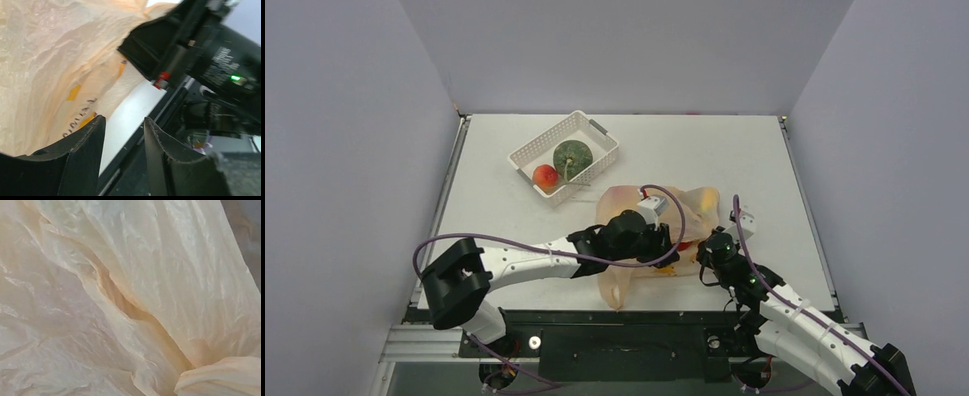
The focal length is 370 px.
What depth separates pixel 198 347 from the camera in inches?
5.51

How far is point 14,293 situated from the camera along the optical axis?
0.764 ft

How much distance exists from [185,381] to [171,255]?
0.057 metres

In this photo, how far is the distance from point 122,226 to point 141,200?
0.57 inches

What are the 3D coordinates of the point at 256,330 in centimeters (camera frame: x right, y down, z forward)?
(4.8, 1.2, 13.4)

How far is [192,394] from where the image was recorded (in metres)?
0.111

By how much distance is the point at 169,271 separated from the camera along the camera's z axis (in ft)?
0.508

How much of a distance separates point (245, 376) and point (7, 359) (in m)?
0.157

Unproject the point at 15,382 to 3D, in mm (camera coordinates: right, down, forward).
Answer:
(-64, 49, 223)

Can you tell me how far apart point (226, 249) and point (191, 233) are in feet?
0.053

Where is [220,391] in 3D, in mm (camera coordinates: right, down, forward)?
(28, 30, 112)

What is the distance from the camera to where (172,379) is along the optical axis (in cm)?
14.2

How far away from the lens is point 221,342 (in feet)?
0.450

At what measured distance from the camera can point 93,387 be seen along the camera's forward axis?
196 mm

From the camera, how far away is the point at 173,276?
6.03 inches

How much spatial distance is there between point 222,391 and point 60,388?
11.8 centimetres

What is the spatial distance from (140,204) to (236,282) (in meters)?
0.056

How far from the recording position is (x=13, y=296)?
233mm
